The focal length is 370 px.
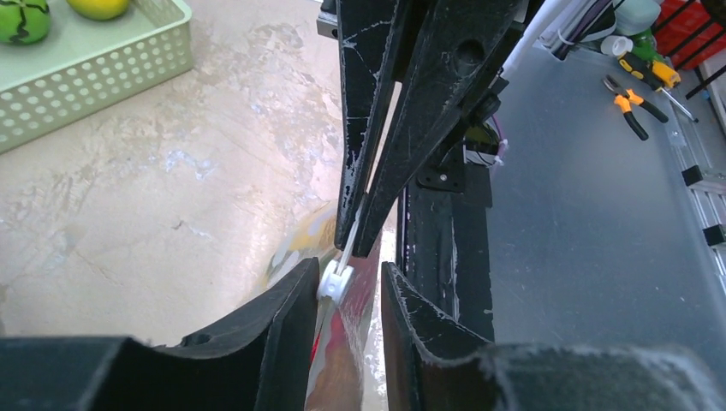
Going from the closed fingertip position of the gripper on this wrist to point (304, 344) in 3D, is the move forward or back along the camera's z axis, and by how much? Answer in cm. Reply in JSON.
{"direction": "back", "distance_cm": 3.7}

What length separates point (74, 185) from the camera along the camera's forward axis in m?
0.403

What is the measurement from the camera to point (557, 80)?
0.674 meters

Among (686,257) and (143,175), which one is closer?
(143,175)

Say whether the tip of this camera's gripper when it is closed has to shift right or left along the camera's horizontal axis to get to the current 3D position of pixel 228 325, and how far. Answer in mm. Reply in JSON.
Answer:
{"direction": "left", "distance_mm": 24}

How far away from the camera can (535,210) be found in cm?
53.4

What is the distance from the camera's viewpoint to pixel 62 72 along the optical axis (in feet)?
1.222

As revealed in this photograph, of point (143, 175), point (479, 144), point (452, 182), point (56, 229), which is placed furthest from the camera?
point (479, 144)

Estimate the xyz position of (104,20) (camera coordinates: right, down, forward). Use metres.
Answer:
(-0.357, -0.252, 0.496)

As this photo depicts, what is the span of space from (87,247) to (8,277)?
0.067 m

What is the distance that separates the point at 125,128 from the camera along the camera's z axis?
0.445 meters

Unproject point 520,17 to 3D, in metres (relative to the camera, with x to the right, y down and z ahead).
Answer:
(0.048, -0.060, 0.115)

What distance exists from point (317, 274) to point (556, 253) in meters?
0.471

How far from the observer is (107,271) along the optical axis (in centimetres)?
37.6

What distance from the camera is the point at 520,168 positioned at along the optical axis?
0.563 m

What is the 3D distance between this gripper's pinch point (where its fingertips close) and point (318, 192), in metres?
0.332

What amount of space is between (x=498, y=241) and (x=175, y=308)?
1.299 ft

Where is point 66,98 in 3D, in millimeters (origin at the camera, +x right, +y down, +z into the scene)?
(-329, -119, 399)

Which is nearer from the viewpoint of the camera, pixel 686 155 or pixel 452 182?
pixel 452 182

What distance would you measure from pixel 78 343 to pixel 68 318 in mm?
419

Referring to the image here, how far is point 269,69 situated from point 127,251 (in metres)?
0.309

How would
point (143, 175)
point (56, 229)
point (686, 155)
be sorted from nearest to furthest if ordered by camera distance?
point (56, 229) → point (143, 175) → point (686, 155)

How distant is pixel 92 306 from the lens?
1.178 feet

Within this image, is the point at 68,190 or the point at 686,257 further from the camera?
the point at 686,257

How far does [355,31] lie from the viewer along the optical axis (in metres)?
0.102

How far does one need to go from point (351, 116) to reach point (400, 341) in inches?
2.68

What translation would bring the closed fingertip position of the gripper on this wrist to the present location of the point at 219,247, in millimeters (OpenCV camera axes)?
(-159, 21, 265)
